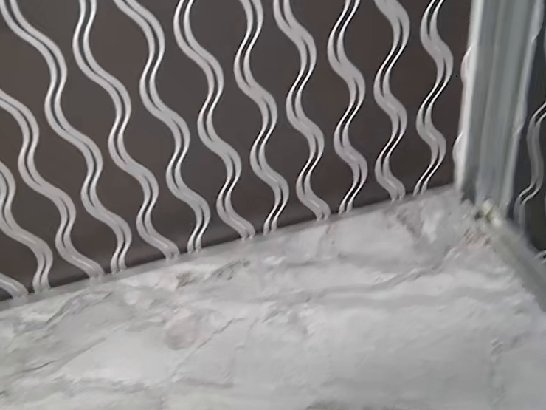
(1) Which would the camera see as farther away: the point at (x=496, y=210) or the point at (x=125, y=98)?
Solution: the point at (x=496, y=210)
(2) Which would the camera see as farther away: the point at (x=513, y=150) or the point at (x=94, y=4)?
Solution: the point at (x=513, y=150)
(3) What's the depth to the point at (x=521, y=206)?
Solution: approximately 494 mm
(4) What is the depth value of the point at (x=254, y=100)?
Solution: approximately 449 mm
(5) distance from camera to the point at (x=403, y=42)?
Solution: approximately 447 mm
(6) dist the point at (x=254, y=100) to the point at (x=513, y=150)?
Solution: approximately 251 mm
